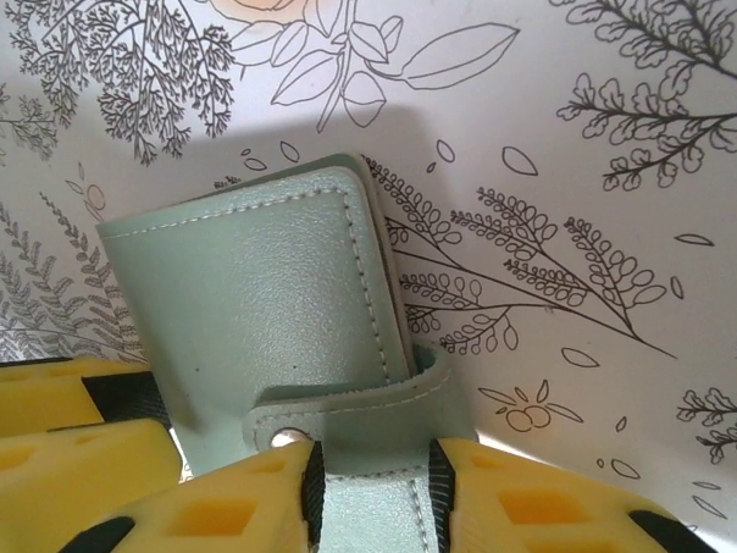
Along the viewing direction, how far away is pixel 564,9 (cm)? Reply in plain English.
The z-distance from the camera to pixel 564,9 is 7.1cm.

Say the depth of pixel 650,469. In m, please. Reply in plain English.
The range from the camera to pixel 650,469 is 0.086m.

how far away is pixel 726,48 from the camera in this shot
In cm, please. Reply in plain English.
The estimated depth of pixel 726,48 from the camera is 6.4cm.

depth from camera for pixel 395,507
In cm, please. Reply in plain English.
Pixel 395,507 sits 9.8cm from the camera.

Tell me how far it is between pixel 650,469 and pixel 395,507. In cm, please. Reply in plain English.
A string stretched from pixel 650,469 to pixel 395,507 would measure 4.9cm.

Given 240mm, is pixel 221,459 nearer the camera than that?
Yes

